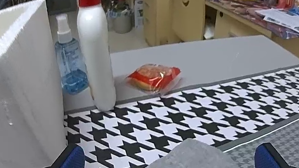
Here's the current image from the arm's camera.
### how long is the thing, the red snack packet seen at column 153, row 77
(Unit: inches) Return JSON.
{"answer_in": 3.1}

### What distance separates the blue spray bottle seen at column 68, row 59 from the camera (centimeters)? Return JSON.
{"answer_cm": 29.4}

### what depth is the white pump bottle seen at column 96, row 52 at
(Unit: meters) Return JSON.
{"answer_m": 0.237}

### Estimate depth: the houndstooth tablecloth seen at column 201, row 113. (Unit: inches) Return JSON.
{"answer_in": 11.6}

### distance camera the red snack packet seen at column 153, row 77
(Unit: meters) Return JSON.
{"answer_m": 0.324}

